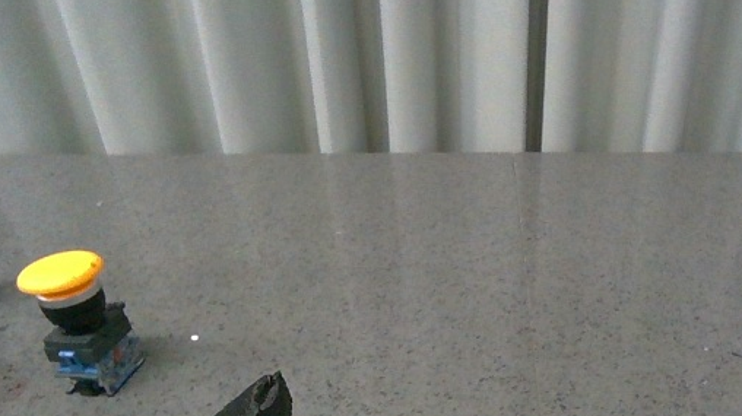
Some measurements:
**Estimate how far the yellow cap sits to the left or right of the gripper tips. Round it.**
8 inches to the left

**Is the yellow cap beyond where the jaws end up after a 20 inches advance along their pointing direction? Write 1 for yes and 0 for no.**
0

